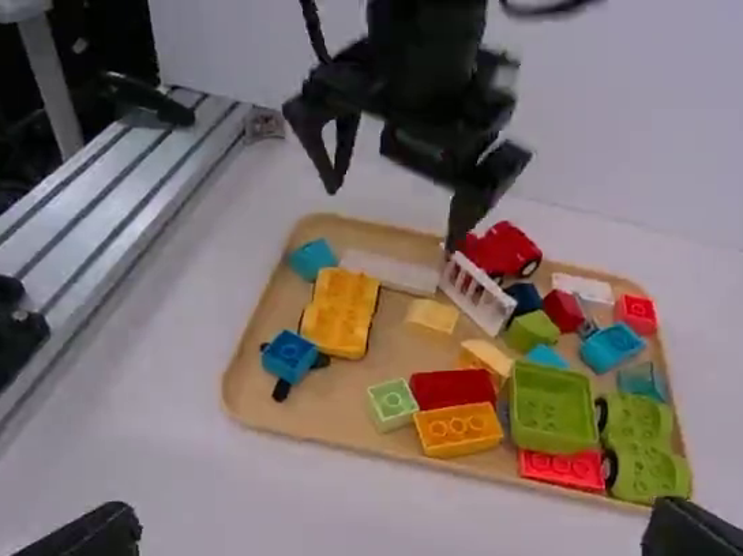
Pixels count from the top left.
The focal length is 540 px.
Q: What's the grasp width for the green box-like block at pixel 551,401?
A: about 62 millimetres
Q: please estimate depth for the green box-like block at pixel 551,401
A: about 434 millimetres
Q: Need depth of the pale yellow block at pixel 431,314 from the camera.
A: about 485 millimetres
Q: Work out how far the pale yellow block at pixel 431,314 is from the green box-like block at pixel 551,401.
A: about 129 millimetres
